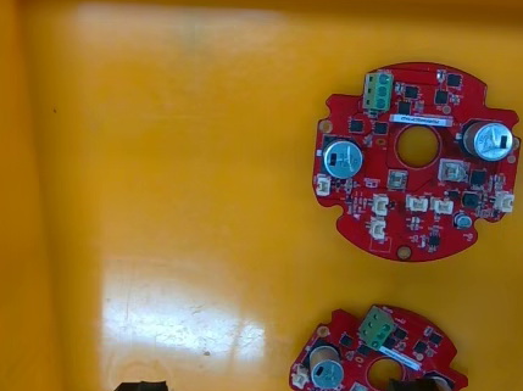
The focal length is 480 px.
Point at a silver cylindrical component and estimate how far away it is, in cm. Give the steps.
Location: (326, 367)
Edges: (326, 346), (326, 387)
Size in pixels = 387 - 346 = 41 px
True size: about 2.0 cm
Depth = focal length * true size / size in pixels = 480 * 2.0 / 41 = 23.4 cm
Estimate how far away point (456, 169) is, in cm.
21.5
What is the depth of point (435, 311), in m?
0.25
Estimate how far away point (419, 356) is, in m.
0.25
